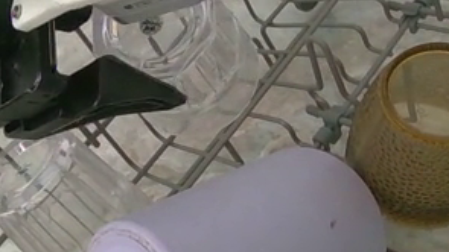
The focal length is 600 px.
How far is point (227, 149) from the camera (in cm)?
43.7
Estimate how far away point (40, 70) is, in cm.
23.0
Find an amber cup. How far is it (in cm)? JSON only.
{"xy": [425, 129], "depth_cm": 25.6}
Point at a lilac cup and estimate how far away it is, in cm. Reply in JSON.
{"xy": [248, 248], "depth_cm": 22.5}
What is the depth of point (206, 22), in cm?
29.9
